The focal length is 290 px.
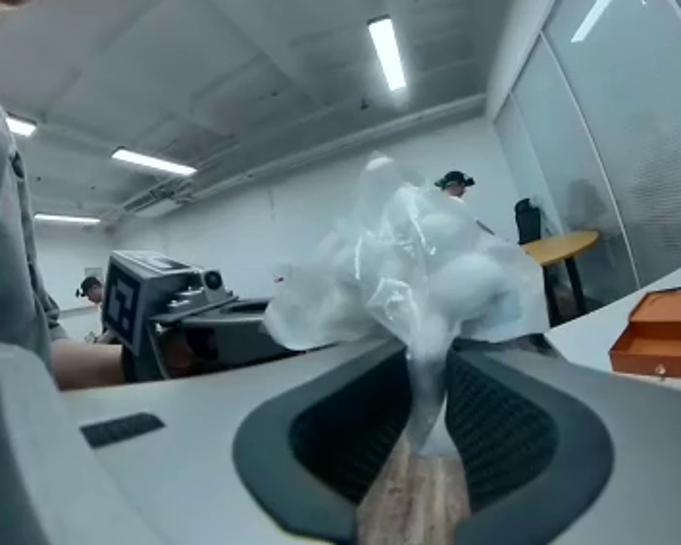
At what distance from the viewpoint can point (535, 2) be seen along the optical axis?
1.161 m

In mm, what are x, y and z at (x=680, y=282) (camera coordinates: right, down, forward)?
(1038, 119, 547)

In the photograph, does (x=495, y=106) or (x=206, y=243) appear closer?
(x=495, y=106)

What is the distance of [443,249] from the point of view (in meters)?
0.106

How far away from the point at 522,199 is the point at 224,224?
15.991 feet

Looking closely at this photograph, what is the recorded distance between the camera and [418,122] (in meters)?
3.594

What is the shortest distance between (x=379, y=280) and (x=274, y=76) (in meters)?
4.303

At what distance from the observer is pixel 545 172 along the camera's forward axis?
2.333 metres

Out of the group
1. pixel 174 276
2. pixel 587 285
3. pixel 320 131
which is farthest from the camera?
pixel 320 131

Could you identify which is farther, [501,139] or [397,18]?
[501,139]

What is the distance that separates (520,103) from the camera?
2.238 meters

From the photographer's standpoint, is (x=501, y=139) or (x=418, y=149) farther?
(x=418, y=149)

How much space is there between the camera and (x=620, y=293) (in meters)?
1.688

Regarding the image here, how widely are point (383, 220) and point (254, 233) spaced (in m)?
5.161

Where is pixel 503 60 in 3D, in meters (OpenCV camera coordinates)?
(1.598, -2.153, 2.134)

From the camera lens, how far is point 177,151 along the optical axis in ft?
16.128

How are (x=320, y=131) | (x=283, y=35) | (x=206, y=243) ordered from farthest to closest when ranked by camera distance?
(x=206, y=243)
(x=320, y=131)
(x=283, y=35)

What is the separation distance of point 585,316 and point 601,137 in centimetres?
142.6

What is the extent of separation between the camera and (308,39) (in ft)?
9.196

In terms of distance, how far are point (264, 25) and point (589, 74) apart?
10.381 feet

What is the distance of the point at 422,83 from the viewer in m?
3.451

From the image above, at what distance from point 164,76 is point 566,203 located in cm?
473.4

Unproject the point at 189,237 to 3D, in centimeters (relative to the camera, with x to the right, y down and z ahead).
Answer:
(-287.7, -54.1, 555.5)
